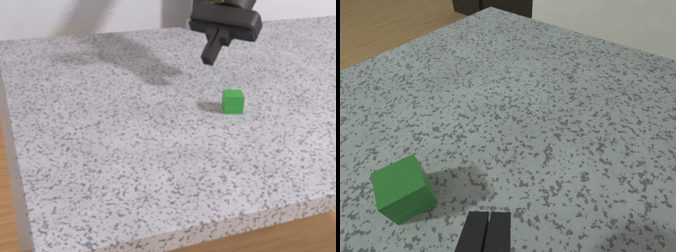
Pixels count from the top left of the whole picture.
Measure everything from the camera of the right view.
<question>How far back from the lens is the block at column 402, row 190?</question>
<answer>13.4cm, roughly.</answer>
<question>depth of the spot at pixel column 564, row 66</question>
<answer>I'd estimate 27.7cm.</answer>
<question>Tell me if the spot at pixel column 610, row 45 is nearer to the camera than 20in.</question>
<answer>yes</answer>
